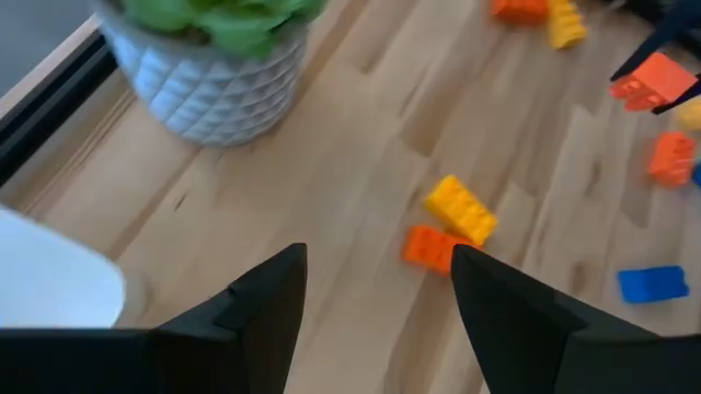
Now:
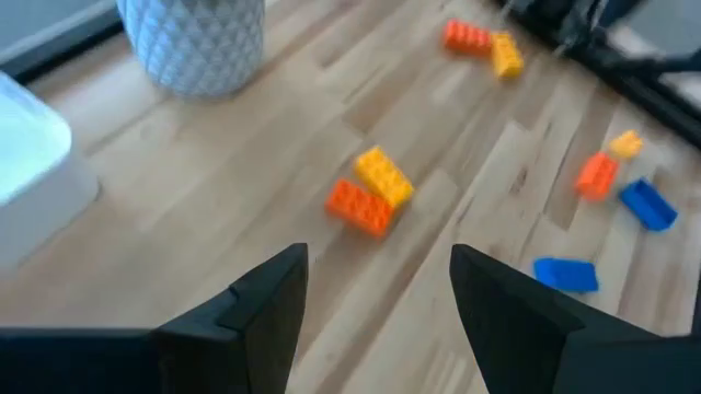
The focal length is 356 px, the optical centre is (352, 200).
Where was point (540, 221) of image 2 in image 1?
[618, 223]
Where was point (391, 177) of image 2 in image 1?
[472, 211]
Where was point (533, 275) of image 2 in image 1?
[618, 286]
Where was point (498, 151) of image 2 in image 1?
[569, 146]
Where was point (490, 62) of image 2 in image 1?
[546, 31]
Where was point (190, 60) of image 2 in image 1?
[227, 116]
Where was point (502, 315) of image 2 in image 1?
on the gripper
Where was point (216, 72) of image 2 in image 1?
[257, 120]
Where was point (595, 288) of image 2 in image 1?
[682, 294]
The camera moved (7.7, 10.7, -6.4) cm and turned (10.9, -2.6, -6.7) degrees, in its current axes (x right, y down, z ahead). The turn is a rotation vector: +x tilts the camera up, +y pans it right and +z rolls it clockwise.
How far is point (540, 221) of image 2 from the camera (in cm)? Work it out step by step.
Match in image 1: (618, 223)
Lens distortion: small
Without the rotation = (618, 223) rotated by (-10.9, 2.6, 6.7) degrees = (647, 330)
Parallax in y = 330 - 221 = 109 px
Pixels from centre = 330 - 200 = 130 px
Depth = (focal length × move down - pixels from centre × move ahead) / parallax = (356 × 10.7 - 130 × (-6.4)) / 109 = (3809.2 - (-832)) / 109 = 4641.2 / 109 = 42.6 cm
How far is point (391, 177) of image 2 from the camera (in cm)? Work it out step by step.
Match in image 1: (472, 211)
Lens distortion: small
Without the rotation = (472, 211) rotated by (-10.9, 2.6, 6.7) degrees = (488, 296)
Parallax in y = 296 - 177 = 119 px
Pixels from centre = 296 - 200 = 96 px
Depth = (focal length × move down - pixels from centre × move ahead) / parallax = (356 × 10.7 - 96 × (-6.4)) / 119 = (3809.2 - (-614.4)) / 119 = 4423.6 / 119 = 37.2 cm
